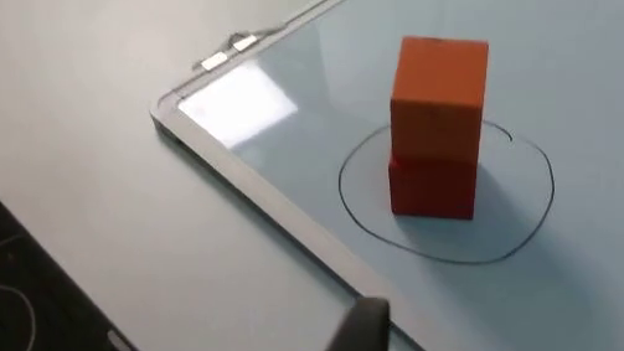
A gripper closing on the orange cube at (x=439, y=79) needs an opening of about 4.7 cm.
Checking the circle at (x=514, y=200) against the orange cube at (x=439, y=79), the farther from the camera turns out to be the circle.
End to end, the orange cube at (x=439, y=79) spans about 6.6 cm.
